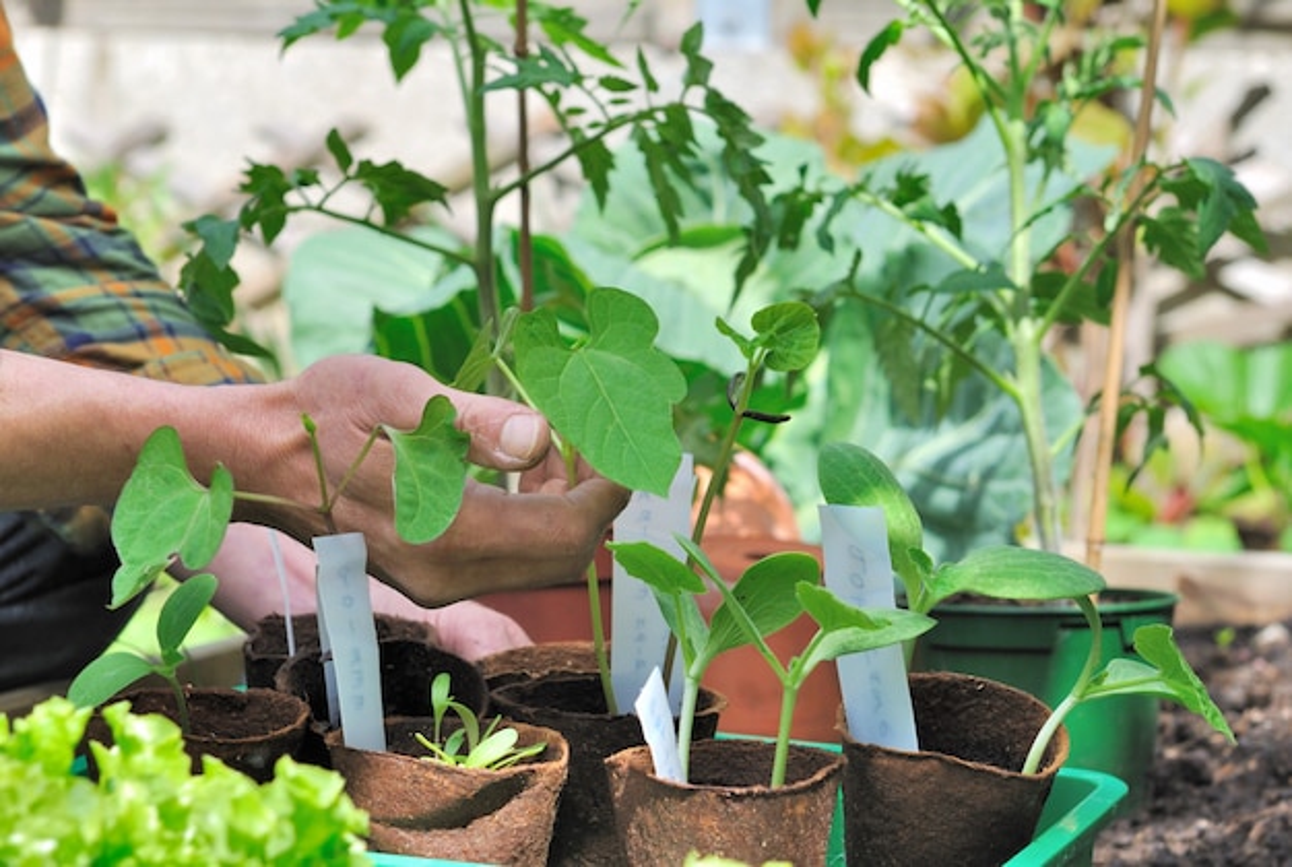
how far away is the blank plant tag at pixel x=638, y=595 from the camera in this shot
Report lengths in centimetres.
80.1 cm.

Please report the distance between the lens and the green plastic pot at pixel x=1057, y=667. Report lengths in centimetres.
108.7 cm.

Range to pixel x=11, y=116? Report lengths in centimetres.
107.7 cm.

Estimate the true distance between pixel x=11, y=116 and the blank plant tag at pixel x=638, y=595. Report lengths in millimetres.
447 mm.

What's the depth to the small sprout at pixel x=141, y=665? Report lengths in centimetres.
71.9 cm.

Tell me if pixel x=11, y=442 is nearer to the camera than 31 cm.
No.

